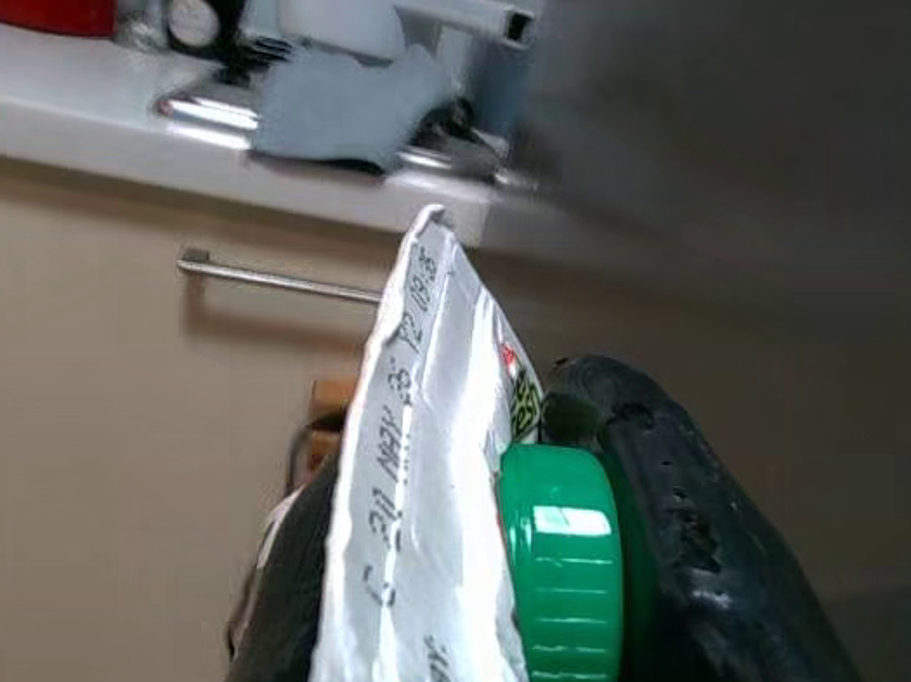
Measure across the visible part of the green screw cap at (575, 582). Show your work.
Actual span ≈ 1.0 cm
Endpoints: (514, 592), (622, 575)
Span in the image = √((622 − 514)² + (592 − 575)²) = 109 px
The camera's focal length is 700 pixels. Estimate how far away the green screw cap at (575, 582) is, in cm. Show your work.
Depth = focal length × actual span ÷ span in the image = 700 × 1.0 ÷ 109 = 6.4 cm
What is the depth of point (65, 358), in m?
0.523
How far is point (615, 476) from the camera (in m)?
0.072
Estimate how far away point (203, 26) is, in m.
0.843
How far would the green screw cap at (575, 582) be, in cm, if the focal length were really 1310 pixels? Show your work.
Depth = focal length × actual span ÷ span in the image = 1310 × 1.0 ÷ 109 = 12.0 cm
